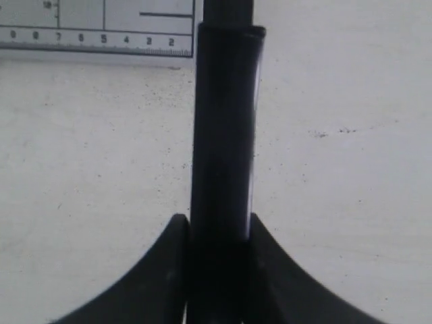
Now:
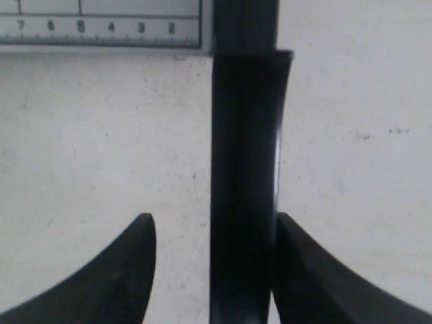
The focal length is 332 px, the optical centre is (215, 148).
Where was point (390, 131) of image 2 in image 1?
[341, 130]
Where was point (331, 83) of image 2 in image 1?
[294, 92]
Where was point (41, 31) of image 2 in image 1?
[73, 41]
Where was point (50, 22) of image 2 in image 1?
[80, 35]
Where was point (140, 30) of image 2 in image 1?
[148, 43]
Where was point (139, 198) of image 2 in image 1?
[137, 184]
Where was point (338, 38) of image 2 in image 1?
[298, 57]
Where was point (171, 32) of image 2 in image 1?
[170, 45]
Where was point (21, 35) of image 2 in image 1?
[58, 44]
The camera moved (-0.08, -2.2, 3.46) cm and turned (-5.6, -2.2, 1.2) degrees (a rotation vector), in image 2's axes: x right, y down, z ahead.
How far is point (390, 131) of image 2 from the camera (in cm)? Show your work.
Match in image 1: (341, 130)
Lens distortion: small
Corrected for the turn = (341, 130) rotated by (5.6, 2.2, -1.2) degrees = (356, 94)
Disparity in y = 94 − 131 = -37 px
Pixels from centre = 94 − 148 = -54 px
Depth = (focal length × move down − pixels from centre × move ahead) / disparity = (332 × (-2.2) − (-54) × 3.46) / (-37) = (-730.4 − (-186.84)) / (-37) = -543.56 / (-37) = 14.7 cm
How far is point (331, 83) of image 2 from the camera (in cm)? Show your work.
Match in image 1: (294, 92)
Lens distortion: small
Corrected for the turn = (294, 92) rotated by (5.6, 2.2, -1.2) degrees = (308, 55)
Disparity in y = 55 − 83 = -28 px
Pixels from centre = 55 − 148 = -93 px
Depth = (focal length × move down − pixels from centre × move ahead) / disparity = (332 × (-2.2) − (-93) × 3.46) / (-28) = (-730.4 − (-321.78)) / (-28) = -408.62 / (-28) = 14.6 cm
